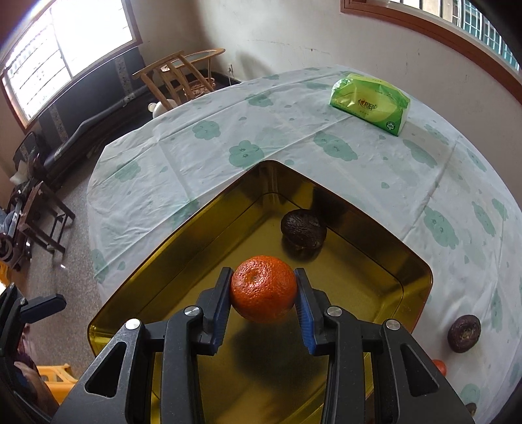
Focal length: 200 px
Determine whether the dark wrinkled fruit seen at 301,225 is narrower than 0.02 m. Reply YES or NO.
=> NO
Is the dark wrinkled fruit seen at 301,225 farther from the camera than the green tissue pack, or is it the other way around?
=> I'd go with the green tissue pack.
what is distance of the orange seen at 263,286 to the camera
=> 0.096 m.
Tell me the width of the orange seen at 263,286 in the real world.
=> About 0.035 m, judging by the image.
